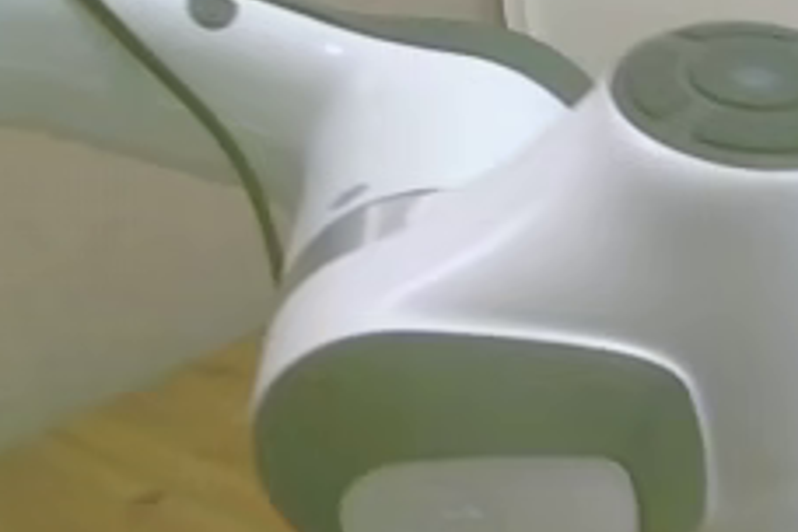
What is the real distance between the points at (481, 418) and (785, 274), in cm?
7.5
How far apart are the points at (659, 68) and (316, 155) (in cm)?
13.6
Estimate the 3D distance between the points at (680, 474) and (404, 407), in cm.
6.7
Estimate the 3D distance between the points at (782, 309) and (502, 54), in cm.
14.6
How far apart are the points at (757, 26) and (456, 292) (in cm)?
10.1
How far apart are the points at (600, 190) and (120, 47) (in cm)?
15.9
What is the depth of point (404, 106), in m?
0.40
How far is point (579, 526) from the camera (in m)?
0.32
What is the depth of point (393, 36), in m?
0.42
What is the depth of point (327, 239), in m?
0.36
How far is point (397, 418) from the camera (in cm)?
30.9
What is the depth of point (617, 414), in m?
0.31
